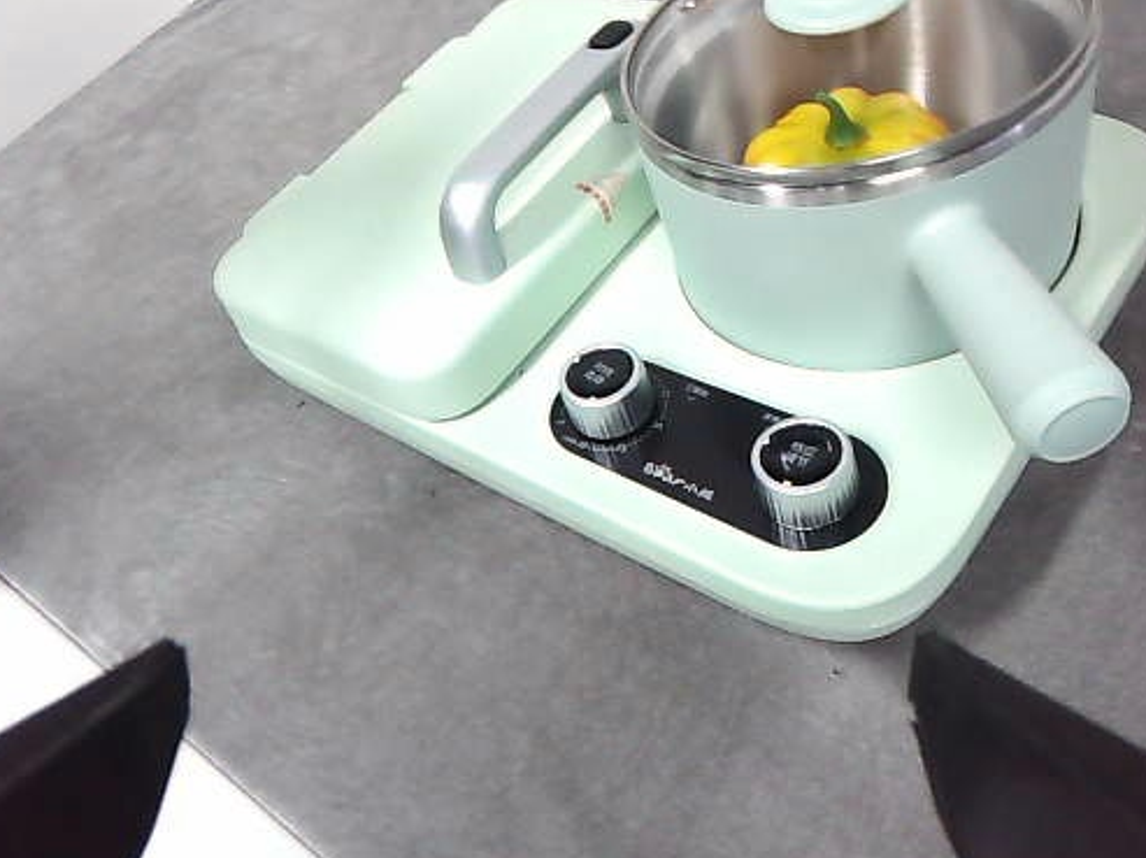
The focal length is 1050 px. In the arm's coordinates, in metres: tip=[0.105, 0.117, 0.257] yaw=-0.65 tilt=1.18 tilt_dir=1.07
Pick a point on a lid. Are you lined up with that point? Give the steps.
Lid: pixel (858, 29)
Going straight down, the gripper lands: below the image
Error right in the image ~ 0.081 m
Error up in the image ~ 0.282 m
Image right, in the arm's axes = (cos(yaw), sin(yaw)) = (cos(-0.65), sin(-0.65)) = (0.796, -0.605)
Image up, in the arm's axes = (-sin(yaw), cos(yaw)) = (0.605, 0.796)
Move = error right * image right + error up * image up = 0.081 * (0.796, -0.605) + 0.282 * (0.605, 0.796) = (0.235, 0.175) m
Target = tip + move = (0.105, 0.117) + (0.235, 0.175) = (0.340, 0.292) m
Length of the move = sqrt(0.235**2 + 0.175**2) = 0.293 m
Lined up (within 0.02 m)? 0.293 >= 0.02, so no
